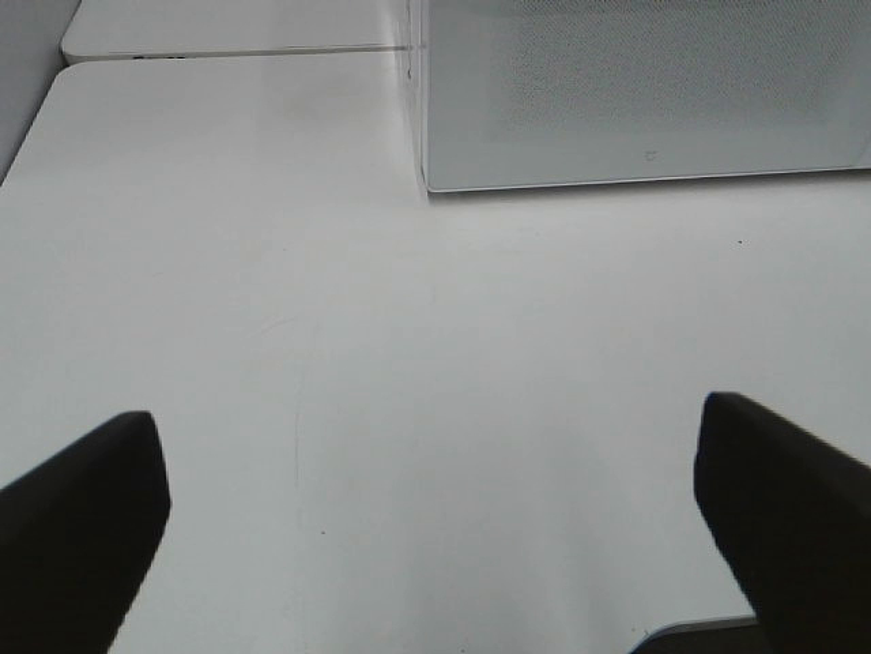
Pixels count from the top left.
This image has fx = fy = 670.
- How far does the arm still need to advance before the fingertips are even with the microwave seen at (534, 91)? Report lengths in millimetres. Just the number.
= 387
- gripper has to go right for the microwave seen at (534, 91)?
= Yes.
